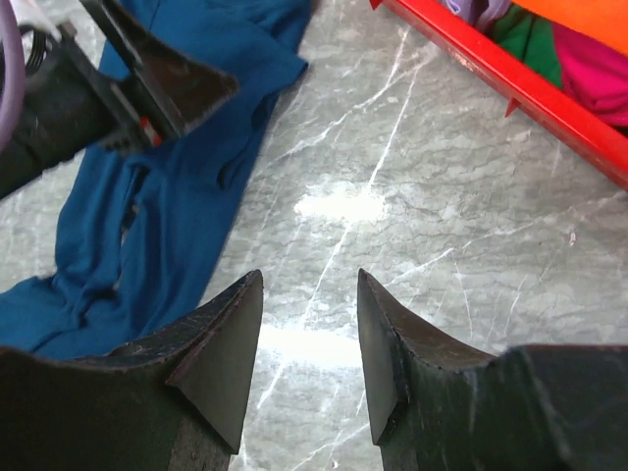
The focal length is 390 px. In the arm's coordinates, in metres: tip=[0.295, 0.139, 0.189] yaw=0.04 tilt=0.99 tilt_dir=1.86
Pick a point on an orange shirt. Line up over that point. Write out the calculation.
Orange shirt: pixel (601, 20)
Spot straight below the gripper: (395, 270)
Error right in the image ≈ 0.122 m
Error up in the image ≈ 0.125 m
Image right, in the arm's axes = (cos(yaw), sin(yaw)) = (cos(0.04), sin(0.04)) = (0.999, 0.040)
Image up, in the arm's axes = (-sin(yaw), cos(yaw)) = (-0.040, 0.999)
Move = error right × image right + error up × image up = 0.122 × (0.999, 0.040) + 0.125 × (-0.040, 0.999) = (0.117, 0.130) m
Target = tip + move = (0.295, 0.139) + (0.117, 0.130) = (0.412, 0.269) m
Length of the move = √(0.117² + 0.130²) = 0.175 m
Lined up before moving (within 0.02 m)? 0.175 ≥ 0.02, so no
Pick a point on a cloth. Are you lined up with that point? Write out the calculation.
Cloth: pixel (112, 291)
Spot straight below the gripper: (395, 270)
Error right in the image ≈ -0.303 m
Error up in the image ≈ -0.026 m
Image right, in the arm's axes = (cos(yaw), sin(yaw)) = (cos(0.04), sin(0.04)) = (0.999, 0.040)
Image up, in the arm's axes = (-sin(yaw), cos(yaw)) = (-0.040, 0.999)
Move = error right × image right + error up × image up = -0.303 × (0.999, 0.040) + (-0.026) × (-0.040, 0.999) = (-0.302, -0.038) m
Target = tip + move = (0.295, 0.139) + (-0.302, -0.038) = (-0.007, 0.101) m
Length of the move = √((-0.302)² + (-0.038)²) = 0.304 m
Lined up (within 0.02 m)? 0.304 ≥ 0.02, so no
